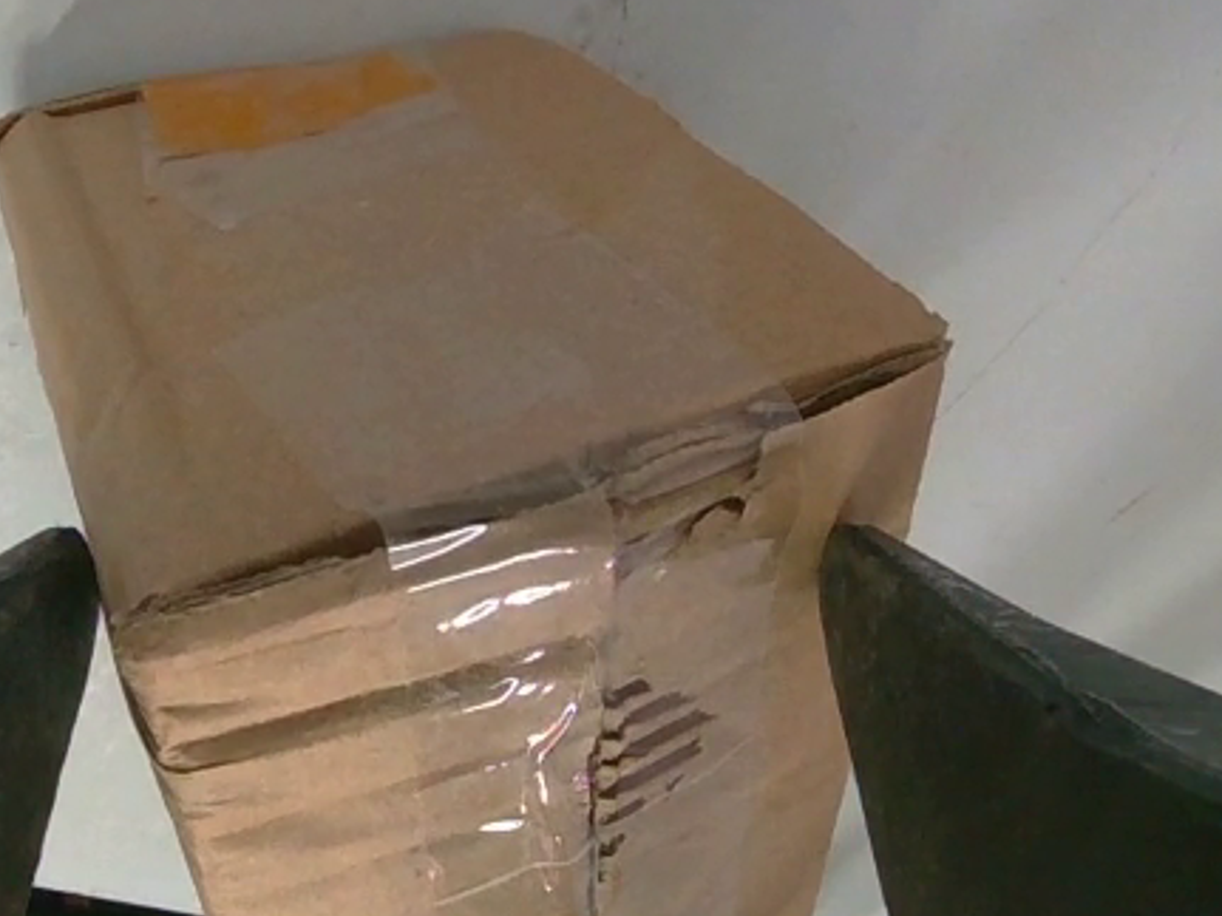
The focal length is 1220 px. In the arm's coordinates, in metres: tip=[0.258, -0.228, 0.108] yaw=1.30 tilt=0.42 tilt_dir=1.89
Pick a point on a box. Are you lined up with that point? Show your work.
Box: pixel (494, 387)
Spot straight below the gripper: (453, 556)
Error right in the picture ~ 0.005 m
Error up in the picture ~ 0.024 m
Picture right, in the arm's axes = (cos(yaw), sin(yaw)) = (cos(1.30), sin(1.30)) = (0.267, 0.964)
Picture up, in the arm's axes = (-sin(yaw), cos(yaw)) = (-0.964, 0.267)
Move = error right * picture right + error up * picture up = 0.005 * (0.267, 0.964) + 0.024 * (-0.964, 0.267) = (-0.022, 0.011) m
Goal = tip + move = (0.258, -0.228) + (-0.022, 0.011) = (0.236, -0.217) m
Distance to move = sqrt((-0.022)**2 + 0.011**2) = 0.025 m
Lined up (within 0.02 m)? 0.025 >= 0.02, so no
